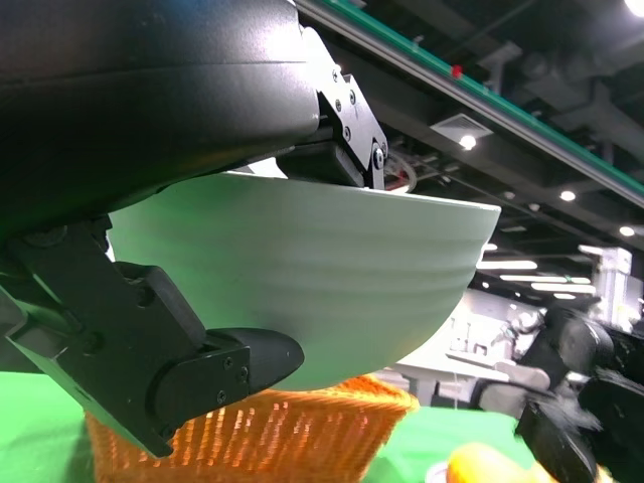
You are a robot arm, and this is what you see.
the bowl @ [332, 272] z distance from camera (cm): 11.2
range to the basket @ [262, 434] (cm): 30.6
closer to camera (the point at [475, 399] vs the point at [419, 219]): point at [419, 219]
